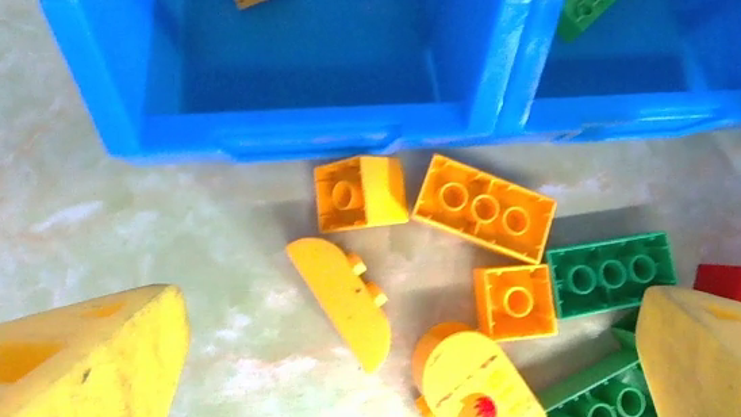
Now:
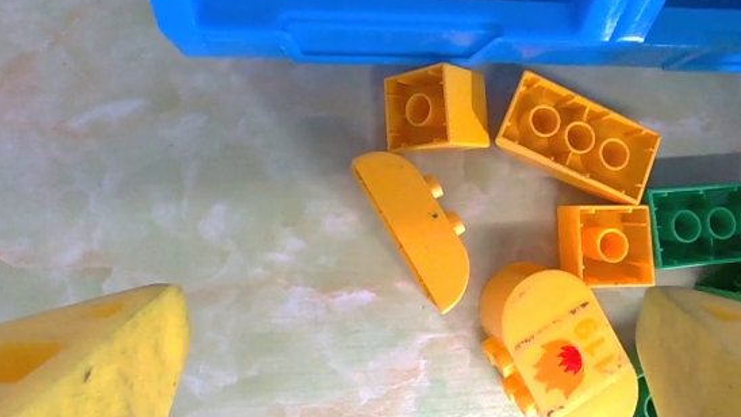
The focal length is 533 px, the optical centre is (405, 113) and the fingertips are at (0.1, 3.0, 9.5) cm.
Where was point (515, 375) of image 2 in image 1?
out of view
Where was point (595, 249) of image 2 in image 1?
[503, 307]
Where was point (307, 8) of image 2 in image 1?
[235, 127]
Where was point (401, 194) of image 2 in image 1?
[327, 274]
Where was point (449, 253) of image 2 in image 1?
[372, 323]
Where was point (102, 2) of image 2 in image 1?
[61, 115]
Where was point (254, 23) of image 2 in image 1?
[192, 142]
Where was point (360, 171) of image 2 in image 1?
[291, 256]
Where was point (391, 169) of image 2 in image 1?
[317, 253]
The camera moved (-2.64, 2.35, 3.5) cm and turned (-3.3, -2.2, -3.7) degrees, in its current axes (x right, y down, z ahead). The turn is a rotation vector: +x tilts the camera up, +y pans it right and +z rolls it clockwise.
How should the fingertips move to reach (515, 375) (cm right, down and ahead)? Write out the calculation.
In image 1: out of view, so can't triangulate
Depth by eye ≈ 20.1 cm
Right of the camera = (x − centre x) × depth / focal length = (515 − 405) × 20.1 / 533 = 4.1 cm
Down from the camera = (y − centre y) × depth / focal length = (375 − 113) × 20.1 / 533 = 9.9 cm
Offset = (right, down, depth) − fingertips = (4.1, 9.9, 20.1) − (0.1, 3.0, 9.5) = (4.0, 6.9, 10.6) cm
Between the fingers? no
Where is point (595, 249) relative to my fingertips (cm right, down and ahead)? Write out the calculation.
In image 1: (503, 307)
Lens distortion: small
Without the rotation = (503, 307) rotated by (3.3, 2.2, 3.7) degrees = (511, 281)
Shift in x = 511 − 595 = -84 px
Pixels from centre = 511 − 405 = 106 px
Depth = (focal length × move right − pixels from centre × move ahead) / shift = (533 × (-2.64) − 106 × 3.5) / (-84) = (-1407.12 − 371) / (-84) = -1778.12 / (-84) = 21.2 cm
Right of the camera = (x − centre x) × depth / focal length = (595 − 405) × 21.2 / 533 = 7.6 cm
Down from the camera = (y − centre y) × depth / focal length = (249 − 113) × 21.2 / 533 = 5.4 cm
Offset = (right, down, depth) − fingertips = (7.6, 5.4, 21.2) − (0.1, 3.0, 9.5) = (7.5, 2.4, 11.7) cm
Between the fingers? no
